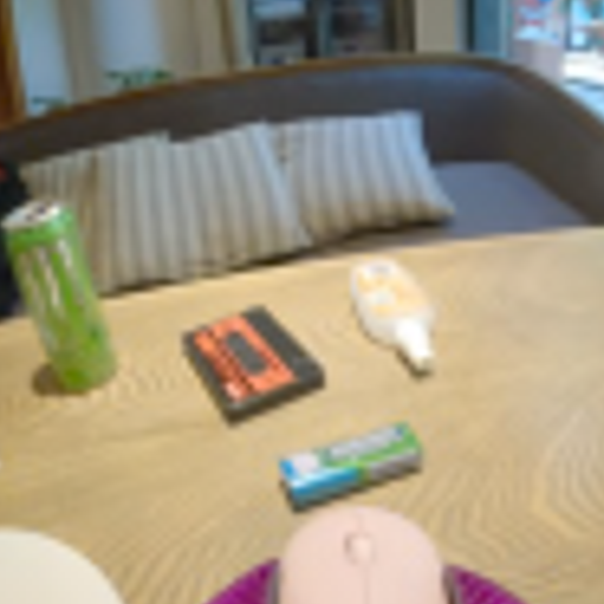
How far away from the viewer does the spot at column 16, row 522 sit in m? Roughly 0.32 m
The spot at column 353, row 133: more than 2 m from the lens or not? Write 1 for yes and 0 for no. 0
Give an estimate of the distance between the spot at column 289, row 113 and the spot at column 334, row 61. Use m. Roughly 0.19 m
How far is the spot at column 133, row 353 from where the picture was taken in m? Roughly 0.48 m
